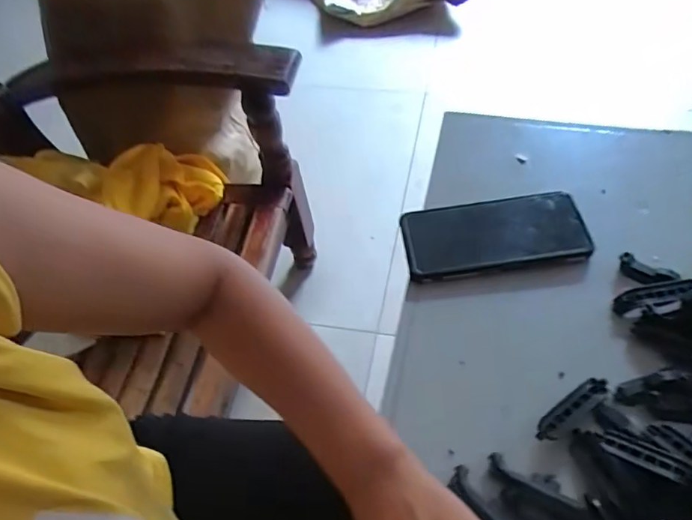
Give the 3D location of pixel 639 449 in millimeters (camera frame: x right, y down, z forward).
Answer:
(210, 136, 363)

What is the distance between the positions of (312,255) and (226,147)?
303 mm

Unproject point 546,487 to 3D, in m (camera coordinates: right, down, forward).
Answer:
(0.141, 0.160, 0.359)

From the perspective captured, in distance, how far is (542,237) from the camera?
1.606ft

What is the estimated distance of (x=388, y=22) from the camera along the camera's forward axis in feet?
6.330

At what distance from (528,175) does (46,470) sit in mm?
506

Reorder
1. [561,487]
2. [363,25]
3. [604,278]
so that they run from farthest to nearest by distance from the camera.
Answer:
[363,25], [604,278], [561,487]

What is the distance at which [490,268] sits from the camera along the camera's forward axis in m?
0.480

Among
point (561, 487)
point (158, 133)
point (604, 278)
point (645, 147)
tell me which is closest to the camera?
point (561, 487)

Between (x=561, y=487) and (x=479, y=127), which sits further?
(x=479, y=127)

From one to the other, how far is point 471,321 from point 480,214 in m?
0.110

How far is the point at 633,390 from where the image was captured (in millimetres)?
399

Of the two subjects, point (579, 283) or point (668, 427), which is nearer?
point (668, 427)

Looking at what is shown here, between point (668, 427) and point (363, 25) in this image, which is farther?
point (363, 25)

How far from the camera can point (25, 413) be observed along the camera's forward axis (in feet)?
0.772

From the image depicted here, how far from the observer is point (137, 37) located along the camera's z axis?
2.637ft

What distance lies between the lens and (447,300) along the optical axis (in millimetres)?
481

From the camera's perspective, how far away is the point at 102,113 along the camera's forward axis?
0.989 metres

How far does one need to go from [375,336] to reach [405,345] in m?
0.619

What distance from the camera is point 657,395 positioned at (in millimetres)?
388

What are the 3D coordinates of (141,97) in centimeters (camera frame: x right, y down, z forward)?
(-34.2, -27.1, 92.0)

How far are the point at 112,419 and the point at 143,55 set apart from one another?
26.74 inches

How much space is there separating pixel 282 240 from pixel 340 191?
768 millimetres
